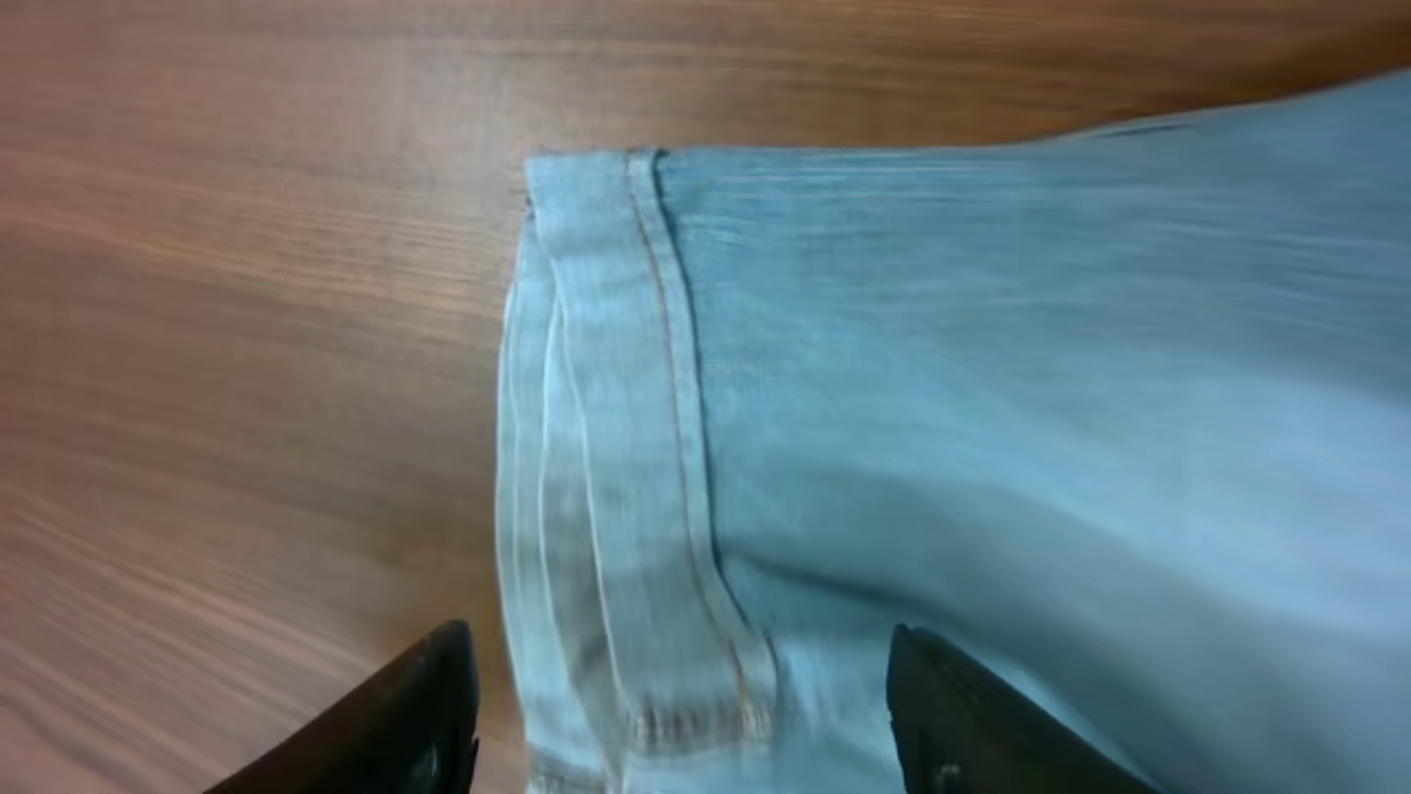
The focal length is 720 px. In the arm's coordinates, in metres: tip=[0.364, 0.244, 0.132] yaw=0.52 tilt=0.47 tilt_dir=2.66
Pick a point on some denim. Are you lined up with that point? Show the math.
Denim: at (973, 393)
Spot straight below the gripper: (815, 488)
Error right in the image ~ 0.047 m
Error up in the image ~ 0.031 m
Image right, in the arm's axes = (cos(yaw), sin(yaw)) = (cos(0.52), sin(0.52)) = (0.868, 0.497)
Image up, in the arm's axes = (-sin(yaw), cos(yaw)) = (-0.497, 0.868)
Move = error right * image right + error up * image up = 0.047 * (0.868, 0.497) + 0.031 * (-0.497, 0.868) = (0.025, 0.050) m
Target = tip + move = (0.364, 0.244) + (0.025, 0.050) = (0.389, 0.294) m
Length of the move = sqrt(0.025**2 + 0.050**2) = 0.056 m
Lined up (within 0.02 m)? 0.056 >= 0.02, so no
